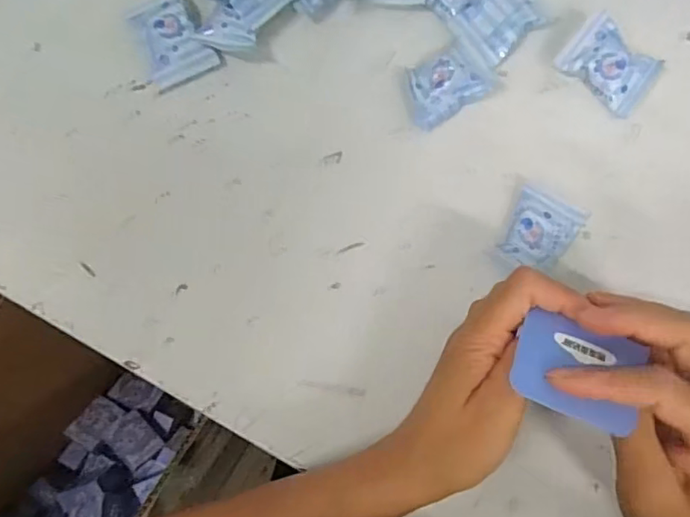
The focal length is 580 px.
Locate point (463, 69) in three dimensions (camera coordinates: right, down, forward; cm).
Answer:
(7.6, -12.0, 37.5)

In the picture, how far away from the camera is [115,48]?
0.415m

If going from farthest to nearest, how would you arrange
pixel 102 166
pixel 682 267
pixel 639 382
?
1. pixel 102 166
2. pixel 682 267
3. pixel 639 382

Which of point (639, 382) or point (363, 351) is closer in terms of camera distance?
point (639, 382)

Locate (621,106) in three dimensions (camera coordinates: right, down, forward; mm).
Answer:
(180, -98, 374)

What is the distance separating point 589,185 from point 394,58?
15.3cm

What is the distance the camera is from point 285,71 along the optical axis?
1.323ft

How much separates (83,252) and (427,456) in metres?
0.260

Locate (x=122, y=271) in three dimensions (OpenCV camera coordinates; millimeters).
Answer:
(-142, 10, 384)

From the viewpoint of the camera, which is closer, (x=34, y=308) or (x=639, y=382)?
(x=639, y=382)

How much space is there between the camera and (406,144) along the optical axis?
383 millimetres

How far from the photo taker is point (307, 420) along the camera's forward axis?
351 millimetres

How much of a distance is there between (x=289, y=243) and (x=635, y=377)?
222 millimetres

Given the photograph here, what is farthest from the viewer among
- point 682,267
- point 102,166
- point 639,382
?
point 102,166

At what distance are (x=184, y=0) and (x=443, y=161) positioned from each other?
207mm

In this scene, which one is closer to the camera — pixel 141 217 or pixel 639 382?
pixel 639 382

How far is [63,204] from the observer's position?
1.301 feet

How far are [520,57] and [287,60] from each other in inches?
6.16

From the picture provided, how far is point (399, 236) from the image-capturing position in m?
0.373

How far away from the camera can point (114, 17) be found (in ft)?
1.385

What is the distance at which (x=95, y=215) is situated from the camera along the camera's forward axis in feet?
1.290

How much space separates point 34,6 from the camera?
434mm

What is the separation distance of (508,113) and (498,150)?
2.6cm
